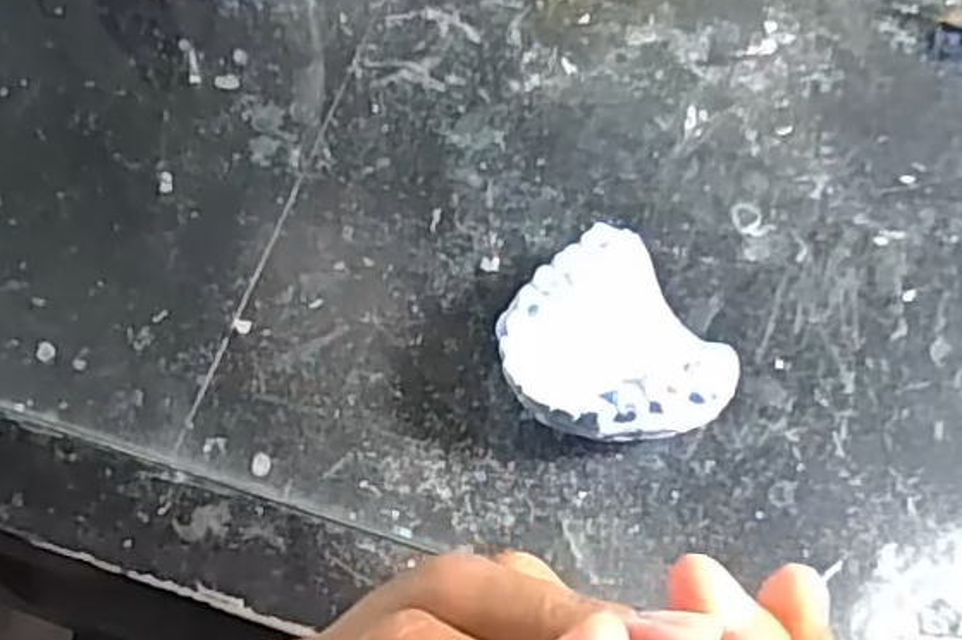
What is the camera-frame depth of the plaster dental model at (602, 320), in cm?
28.2
